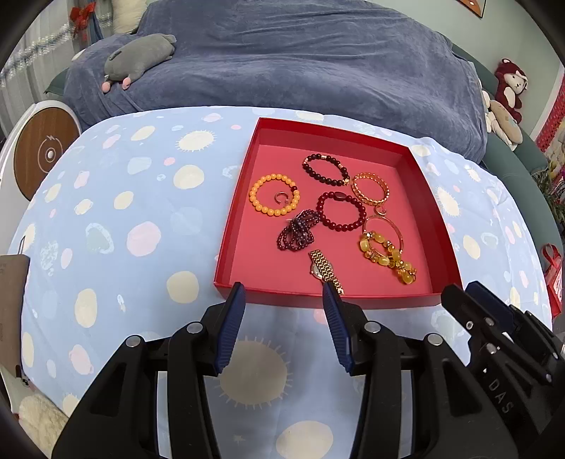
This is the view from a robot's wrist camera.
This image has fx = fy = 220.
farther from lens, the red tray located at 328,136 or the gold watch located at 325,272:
The red tray.
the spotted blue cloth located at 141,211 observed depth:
23.4 centimetres.
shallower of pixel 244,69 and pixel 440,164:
Pixel 440,164.
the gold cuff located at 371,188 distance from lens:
29.3 centimetres.
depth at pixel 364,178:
30.3 centimetres.
